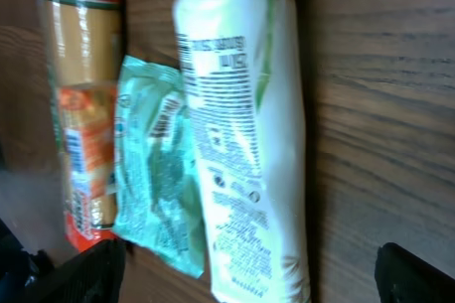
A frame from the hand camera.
**What is the current distance between the fingertips and the tube at pixel (234, 5) in centimeters?**
8.6 centimetres

**With respect to the gripper, is the teal packet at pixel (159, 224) located on the left or on the right?**
Left

**If I'm looking through this camera, how far away is the teal packet in centimeters?**
20.1 centimetres

